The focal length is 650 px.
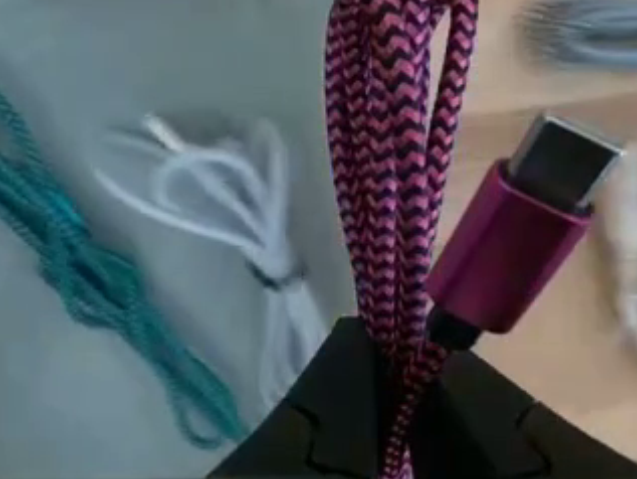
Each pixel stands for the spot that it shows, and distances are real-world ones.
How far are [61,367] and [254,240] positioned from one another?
8.4cm

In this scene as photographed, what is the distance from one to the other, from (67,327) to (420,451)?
0.163 metres

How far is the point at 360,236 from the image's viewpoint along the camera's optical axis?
96 mm

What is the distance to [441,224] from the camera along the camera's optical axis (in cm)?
23.8

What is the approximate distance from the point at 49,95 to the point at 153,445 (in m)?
0.128

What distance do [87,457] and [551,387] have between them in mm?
187

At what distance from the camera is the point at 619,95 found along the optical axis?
23.4cm

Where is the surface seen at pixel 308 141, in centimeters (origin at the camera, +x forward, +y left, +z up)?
(20.9, 0.3, 3.1)

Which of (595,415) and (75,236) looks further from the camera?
(595,415)

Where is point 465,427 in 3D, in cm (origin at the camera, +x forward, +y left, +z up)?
(6.9, -1.6, -2.0)

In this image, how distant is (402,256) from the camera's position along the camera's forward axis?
9.1 centimetres

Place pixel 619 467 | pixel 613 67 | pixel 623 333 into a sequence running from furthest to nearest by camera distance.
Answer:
pixel 623 333
pixel 613 67
pixel 619 467

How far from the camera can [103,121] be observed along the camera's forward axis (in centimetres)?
19.9

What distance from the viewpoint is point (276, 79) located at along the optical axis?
0.204 m

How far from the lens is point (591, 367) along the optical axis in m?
0.278

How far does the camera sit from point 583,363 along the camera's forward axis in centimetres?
27.6

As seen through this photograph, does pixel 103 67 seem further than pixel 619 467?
Yes

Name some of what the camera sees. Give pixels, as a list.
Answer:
- pink-and-black braided USB cable (390, 162)
- teal braided cable (67, 262)
- thin white cable (228, 212)
